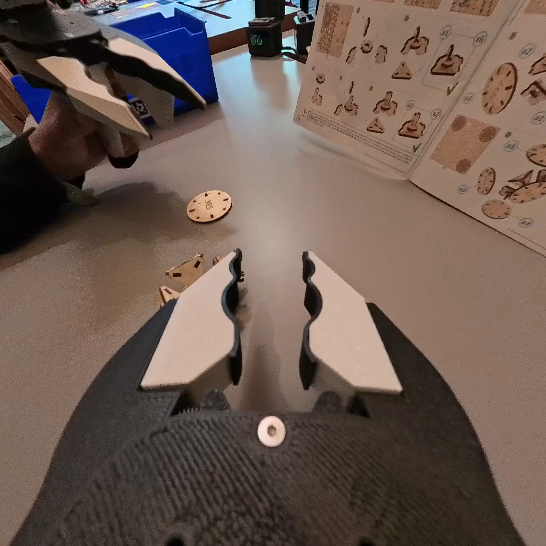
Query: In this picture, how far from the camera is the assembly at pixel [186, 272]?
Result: Around 0.179 metres
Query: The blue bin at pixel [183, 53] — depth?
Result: Around 0.355 metres
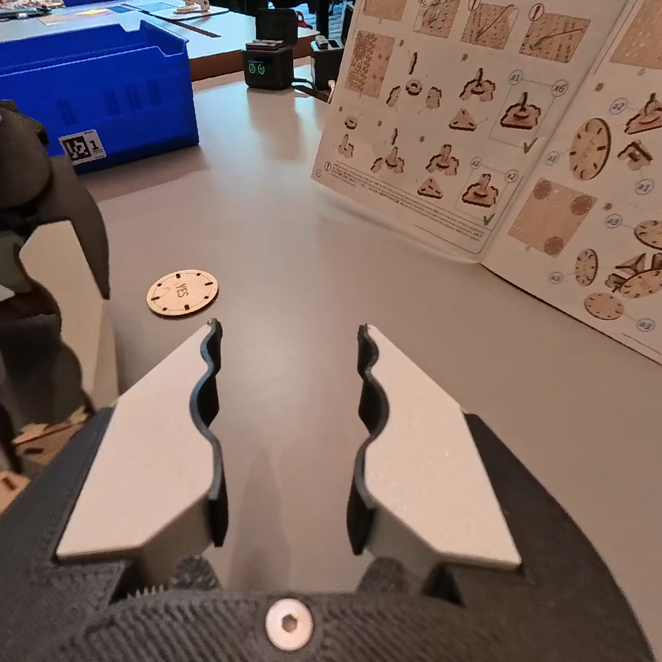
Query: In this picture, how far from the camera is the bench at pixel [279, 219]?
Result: Around 0.355 metres
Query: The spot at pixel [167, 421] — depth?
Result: Around 0.082 metres
